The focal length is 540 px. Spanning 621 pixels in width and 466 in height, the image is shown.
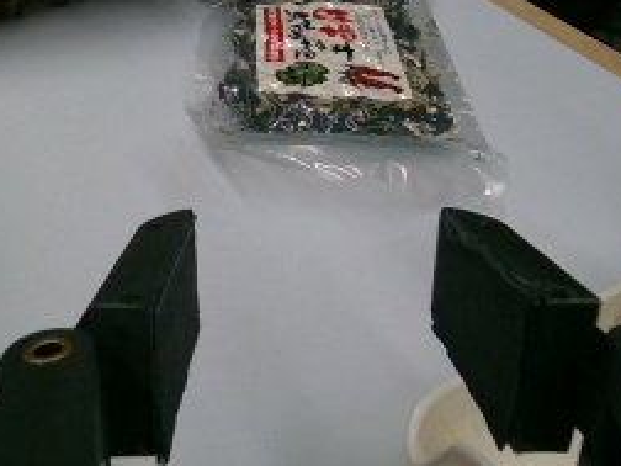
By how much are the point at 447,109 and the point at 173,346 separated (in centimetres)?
30.3

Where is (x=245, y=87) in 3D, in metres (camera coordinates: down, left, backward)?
(-0.090, 0.041, -0.327)

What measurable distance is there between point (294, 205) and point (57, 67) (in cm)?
19.6

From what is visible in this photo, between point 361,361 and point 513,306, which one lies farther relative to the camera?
point 361,361

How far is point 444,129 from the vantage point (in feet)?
1.08

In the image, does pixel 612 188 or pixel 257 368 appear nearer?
pixel 257 368

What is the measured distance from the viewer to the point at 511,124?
1.195 ft

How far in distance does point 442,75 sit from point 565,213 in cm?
12.5

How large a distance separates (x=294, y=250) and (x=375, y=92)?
5.17 inches

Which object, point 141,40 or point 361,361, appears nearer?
point 361,361

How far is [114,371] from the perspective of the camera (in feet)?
0.23

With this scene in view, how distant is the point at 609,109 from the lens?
388 mm

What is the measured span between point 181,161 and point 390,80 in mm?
150

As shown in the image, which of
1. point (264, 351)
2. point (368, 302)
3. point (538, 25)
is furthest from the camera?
point (538, 25)

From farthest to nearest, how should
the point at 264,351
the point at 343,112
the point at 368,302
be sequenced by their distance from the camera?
the point at 343,112 > the point at 368,302 > the point at 264,351

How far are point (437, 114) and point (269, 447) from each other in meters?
0.22

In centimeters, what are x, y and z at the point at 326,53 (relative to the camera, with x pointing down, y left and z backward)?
(-12.4, -1.0, -36.5)

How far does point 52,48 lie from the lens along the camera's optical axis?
1.176 ft

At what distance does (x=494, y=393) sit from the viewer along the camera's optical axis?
0.271ft

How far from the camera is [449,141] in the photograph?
0.32 meters

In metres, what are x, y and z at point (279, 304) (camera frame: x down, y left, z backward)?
(0.033, 0.015, -0.252)

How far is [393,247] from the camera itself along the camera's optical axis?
0.928 ft

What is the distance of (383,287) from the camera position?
266 millimetres
